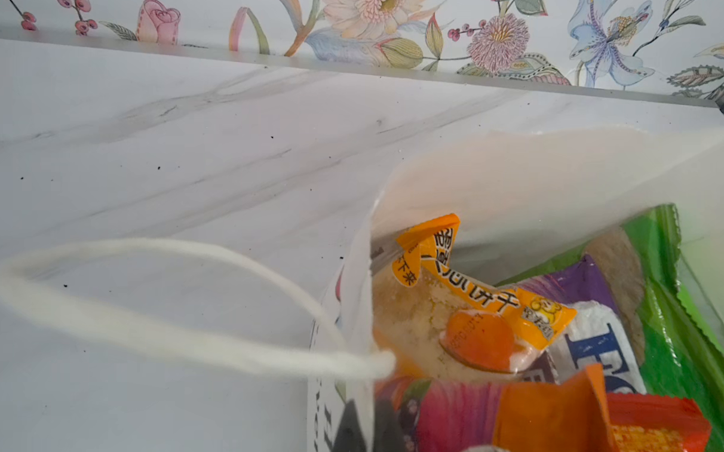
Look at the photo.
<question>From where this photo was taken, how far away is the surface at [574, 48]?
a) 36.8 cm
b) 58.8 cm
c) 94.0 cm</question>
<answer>b) 58.8 cm</answer>
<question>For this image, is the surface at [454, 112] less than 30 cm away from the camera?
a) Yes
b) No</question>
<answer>b) No</answer>
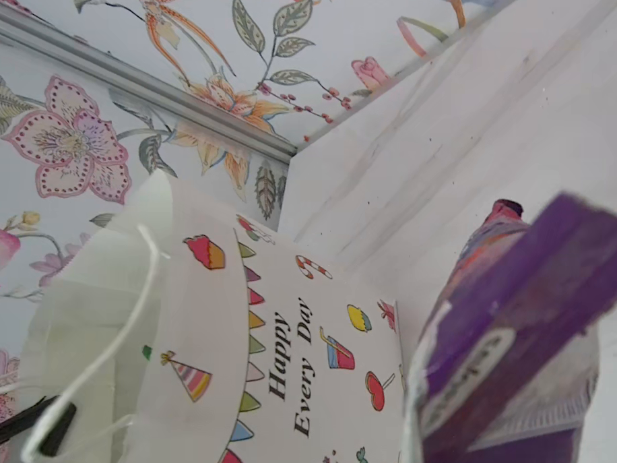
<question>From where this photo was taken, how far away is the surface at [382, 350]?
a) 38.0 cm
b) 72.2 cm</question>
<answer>a) 38.0 cm</answer>
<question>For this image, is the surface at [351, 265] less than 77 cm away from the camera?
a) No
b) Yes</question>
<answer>b) Yes</answer>
